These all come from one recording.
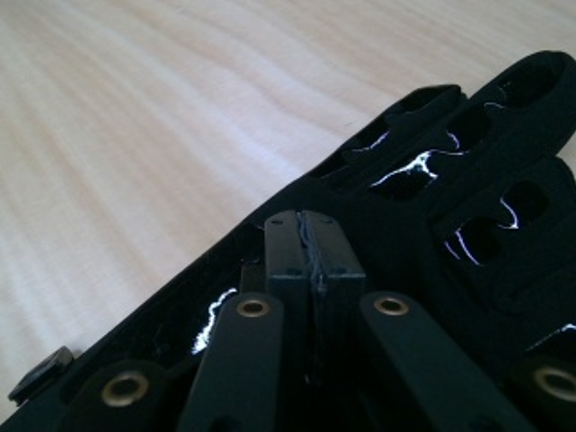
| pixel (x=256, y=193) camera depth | 12.7 centimetres |
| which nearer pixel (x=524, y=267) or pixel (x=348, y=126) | Pixel (x=524, y=267) |
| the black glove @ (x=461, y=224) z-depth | 10.3 centimetres |
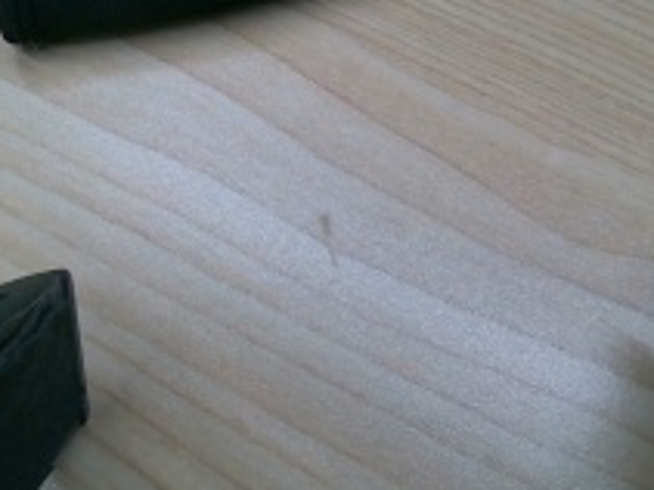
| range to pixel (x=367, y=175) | 11.8 centimetres |
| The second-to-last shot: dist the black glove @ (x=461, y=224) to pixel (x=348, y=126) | 5.3 centimetres |
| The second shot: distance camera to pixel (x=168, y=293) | 10.7 centimetres |
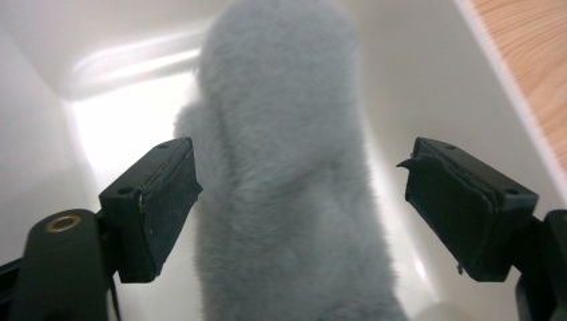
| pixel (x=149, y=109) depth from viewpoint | 18.4 centimetres |
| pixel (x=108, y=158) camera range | 17.2 centimetres |
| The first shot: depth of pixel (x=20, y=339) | 10.7 centimetres |
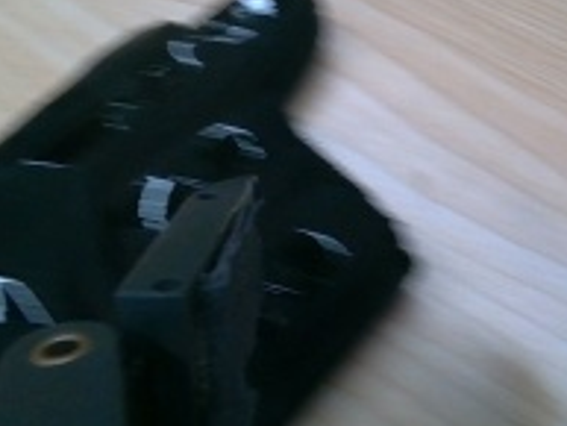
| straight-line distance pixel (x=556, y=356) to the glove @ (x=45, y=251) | 10.0 centimetres |
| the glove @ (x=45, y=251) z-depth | 12.9 centimetres |
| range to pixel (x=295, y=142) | 14.1 centimetres |
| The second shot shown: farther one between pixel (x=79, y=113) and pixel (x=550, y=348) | Pixel (x=79, y=113) |
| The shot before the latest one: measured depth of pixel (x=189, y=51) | 19.7 centimetres |
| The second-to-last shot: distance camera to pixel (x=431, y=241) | 20.1 centimetres |
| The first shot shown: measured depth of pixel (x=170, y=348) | 9.0 centimetres |
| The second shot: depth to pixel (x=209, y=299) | 10.6 centimetres |
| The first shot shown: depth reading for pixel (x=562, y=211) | 10.2 centimetres |
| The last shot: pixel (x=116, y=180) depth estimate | 13.3 centimetres |
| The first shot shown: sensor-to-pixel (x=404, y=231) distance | 10.3 centimetres |
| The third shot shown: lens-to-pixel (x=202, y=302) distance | 16.7 centimetres |
